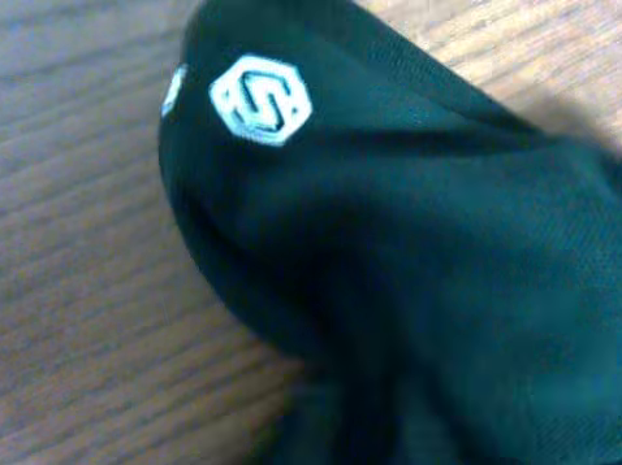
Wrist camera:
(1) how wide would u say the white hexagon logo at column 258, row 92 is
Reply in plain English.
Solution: The real-world width of the white hexagon logo at column 258, row 92 is close to 20 mm.
